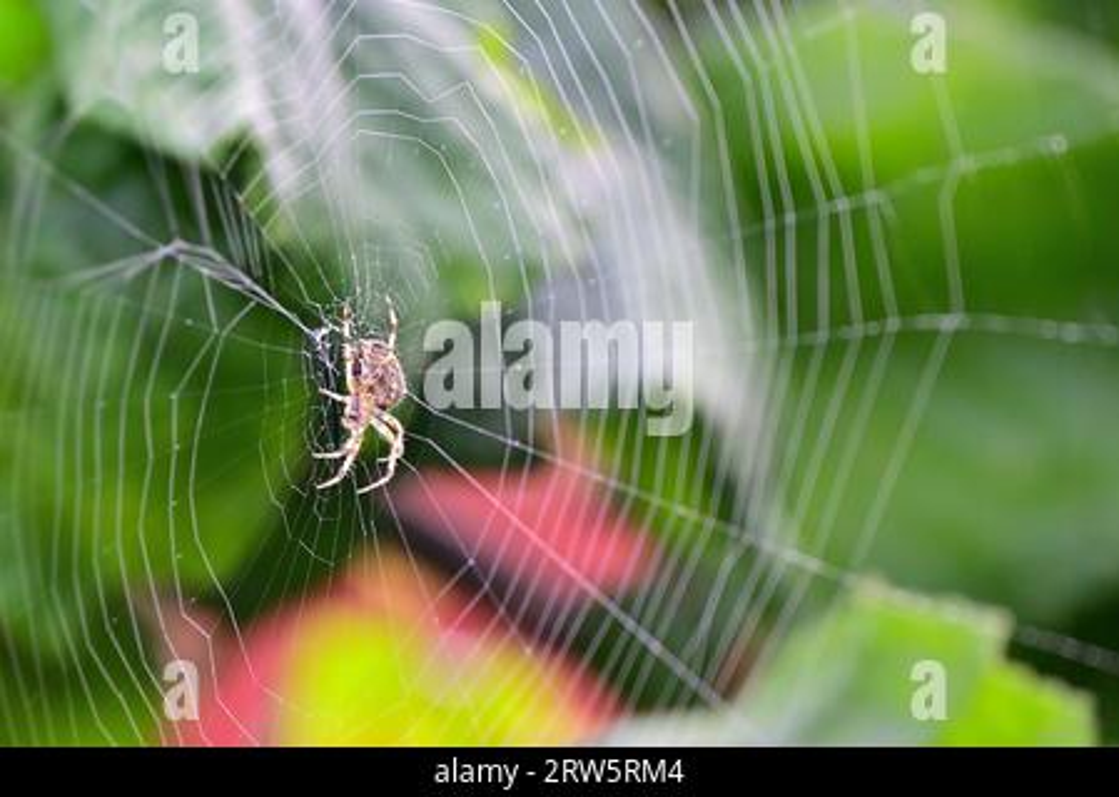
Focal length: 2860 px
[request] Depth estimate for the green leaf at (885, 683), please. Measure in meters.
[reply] Somewhere near 0.35 meters.
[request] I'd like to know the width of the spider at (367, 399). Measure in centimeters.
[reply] roughly 1 centimeter
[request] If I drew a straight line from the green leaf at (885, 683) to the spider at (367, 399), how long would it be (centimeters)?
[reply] Close to 10 centimeters.
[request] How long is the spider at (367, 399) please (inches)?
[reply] Roughly 1 inch at its longest.
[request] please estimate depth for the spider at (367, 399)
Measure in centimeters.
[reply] Depth: 41 centimeters.
